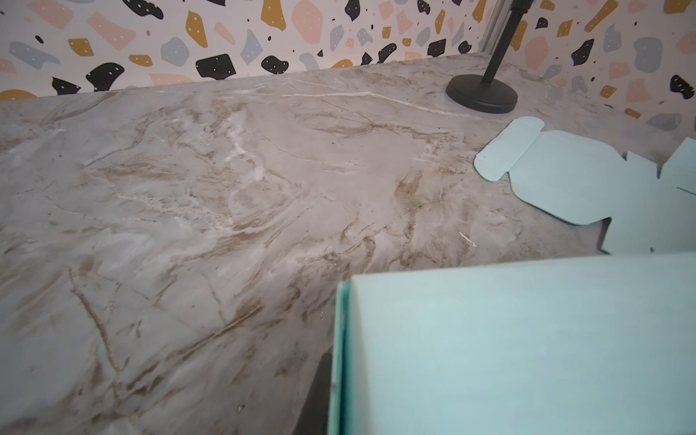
Depth comparison between the paper box at x=508, y=346 and the black stand at x=482, y=92: which is farther?
=> black stand
Measure the straight-line distance from the black stand at x=482, y=92 to the paper box at x=508, y=346. Give it in metres. Leave out the unit.
=> 0.447
How long would a straight line from the spot at pixel x=562, y=89 to the spot at pixel x=275, y=31 be? Give it in metres. Leave out the unit.
=> 0.560
